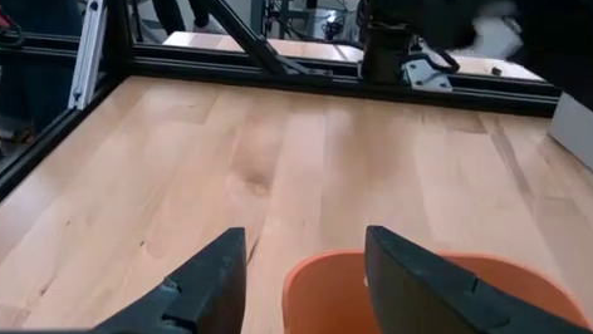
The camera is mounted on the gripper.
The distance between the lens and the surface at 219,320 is 7.2 centimetres.
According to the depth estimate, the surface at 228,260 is 8.1 centimetres from the camera.
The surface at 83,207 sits 33.7 centimetres from the camera.
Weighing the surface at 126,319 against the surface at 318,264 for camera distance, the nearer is the surface at 126,319.
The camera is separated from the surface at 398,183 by 40.4 centimetres.
